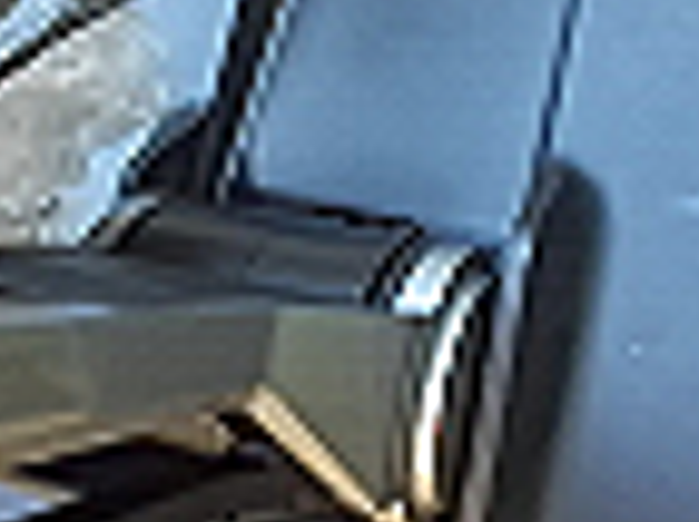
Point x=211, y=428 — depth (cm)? 30.8
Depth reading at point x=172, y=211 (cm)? 41.3
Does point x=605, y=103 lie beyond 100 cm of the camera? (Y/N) N
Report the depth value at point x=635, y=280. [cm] 38.3
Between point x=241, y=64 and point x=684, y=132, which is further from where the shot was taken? point x=241, y=64
